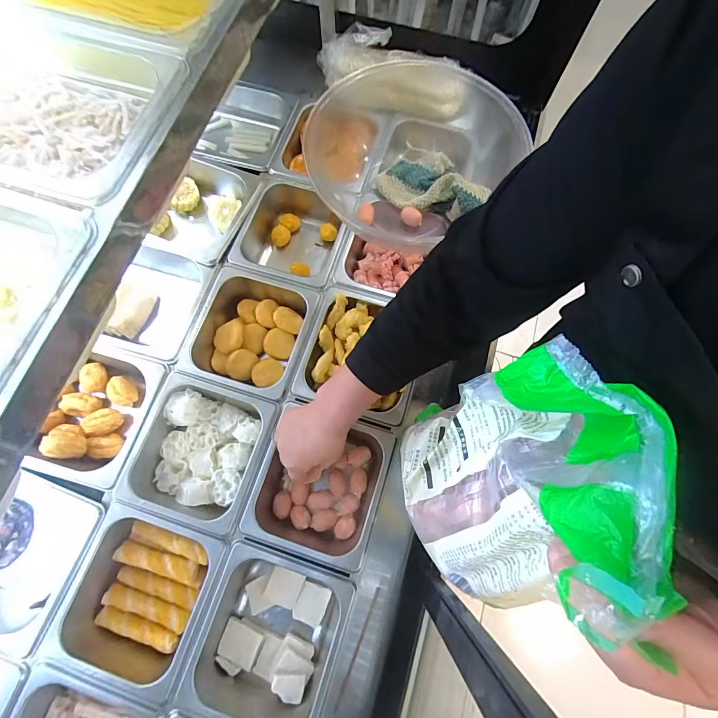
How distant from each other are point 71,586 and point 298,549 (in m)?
0.265

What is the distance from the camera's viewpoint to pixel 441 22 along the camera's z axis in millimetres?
2039

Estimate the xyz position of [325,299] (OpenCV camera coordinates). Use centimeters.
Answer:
(-4.9, -8.6, 54.1)

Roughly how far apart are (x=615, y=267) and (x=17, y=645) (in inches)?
27.96

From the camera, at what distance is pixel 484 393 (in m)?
0.294

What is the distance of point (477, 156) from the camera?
0.627 meters

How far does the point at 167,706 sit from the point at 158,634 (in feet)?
0.254

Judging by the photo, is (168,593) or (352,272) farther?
(352,272)

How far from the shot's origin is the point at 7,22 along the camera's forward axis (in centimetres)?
43.9

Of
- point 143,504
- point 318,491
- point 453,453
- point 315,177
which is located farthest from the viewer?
point 315,177

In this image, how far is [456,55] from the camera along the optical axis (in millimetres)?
639

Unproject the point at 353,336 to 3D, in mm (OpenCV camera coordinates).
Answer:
(-8, -32, 522)

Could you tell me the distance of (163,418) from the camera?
0.504 m

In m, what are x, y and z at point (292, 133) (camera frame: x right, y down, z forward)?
(-0.112, -0.381, 0.628)

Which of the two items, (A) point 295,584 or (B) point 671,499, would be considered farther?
(A) point 295,584

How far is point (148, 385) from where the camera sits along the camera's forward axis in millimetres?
522

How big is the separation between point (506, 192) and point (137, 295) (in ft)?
1.815

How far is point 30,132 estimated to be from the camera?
0.377 metres

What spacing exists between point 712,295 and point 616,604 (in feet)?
0.508

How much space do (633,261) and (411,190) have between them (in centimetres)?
42.1

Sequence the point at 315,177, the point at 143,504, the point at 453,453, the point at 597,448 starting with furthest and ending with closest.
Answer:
the point at 315,177, the point at 143,504, the point at 453,453, the point at 597,448

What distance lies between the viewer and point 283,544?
0.452 meters
